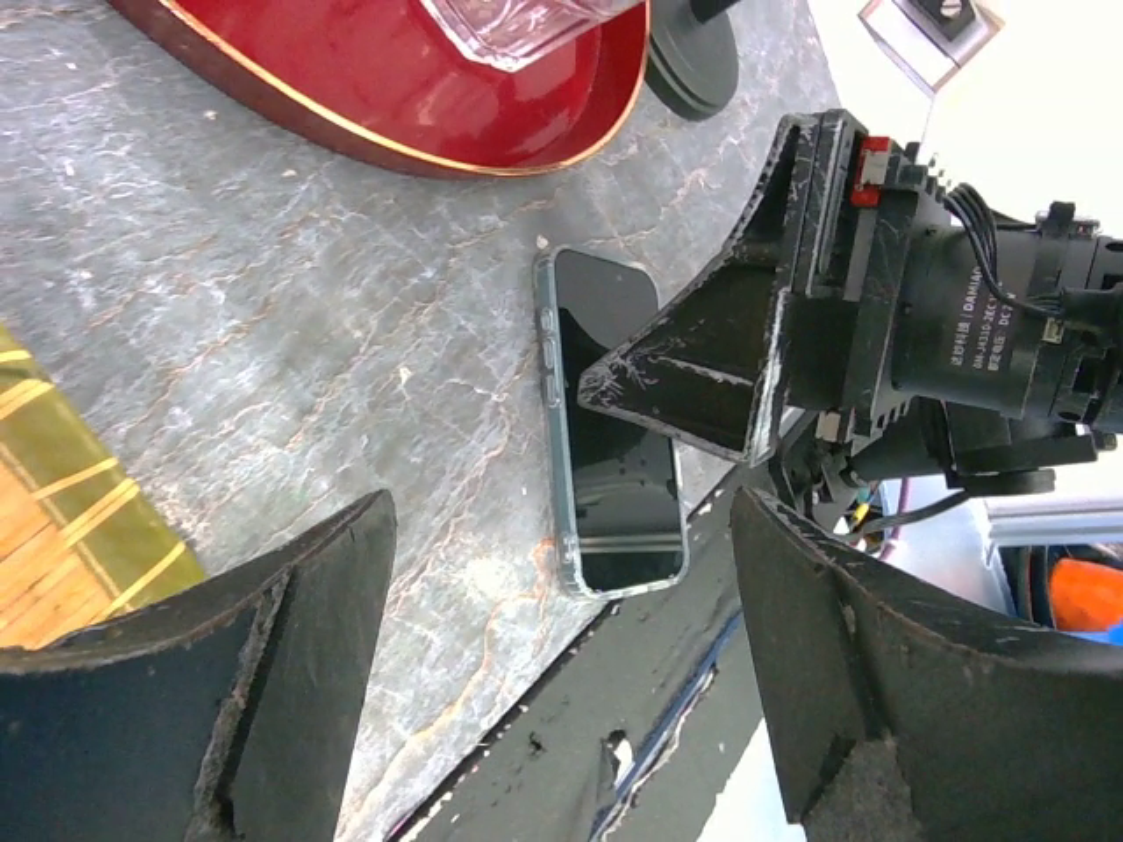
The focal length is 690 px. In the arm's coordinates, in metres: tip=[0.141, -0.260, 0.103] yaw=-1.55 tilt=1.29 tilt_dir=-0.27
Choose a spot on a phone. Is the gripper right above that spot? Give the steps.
Phone: at (615, 469)
Spot straight below the gripper: (349, 545)
Offset right in the image ~ 0.114 m
Offset up in the image ~ 0.042 m
Image right, in the arm's axes = (cos(yaw), sin(yaw)) = (cos(-1.55), sin(-1.55)) = (0.021, -1.000)
Image up, in the arm's axes = (-sin(yaw), cos(yaw)) = (1.000, 0.021)
Move = offset right * image right + offset up * image up = 0.114 * (0.021, -1.000) + 0.042 * (1.000, 0.021) = (0.044, -0.113) m
Target = tip + move = (0.141, -0.260) + (0.044, -0.113) = (0.185, -0.373) m
Length of the move = sqrt(0.044**2 + (-0.113)**2) = 0.121 m
Lined up (within 0.02 m)? 0.121 >= 0.02, so no
